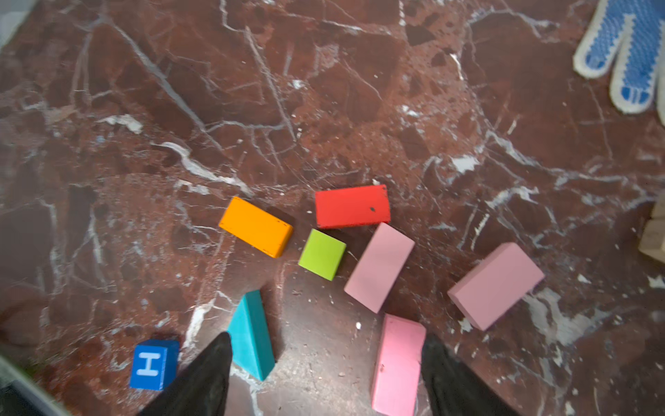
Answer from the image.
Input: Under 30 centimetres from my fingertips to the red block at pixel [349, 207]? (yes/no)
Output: yes
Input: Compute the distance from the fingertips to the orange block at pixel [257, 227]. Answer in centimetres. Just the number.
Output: 12.5
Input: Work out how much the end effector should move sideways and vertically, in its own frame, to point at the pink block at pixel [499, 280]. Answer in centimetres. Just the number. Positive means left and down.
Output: (-13.2, 3.4)
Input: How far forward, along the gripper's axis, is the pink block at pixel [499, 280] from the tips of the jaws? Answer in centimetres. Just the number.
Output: 7.0
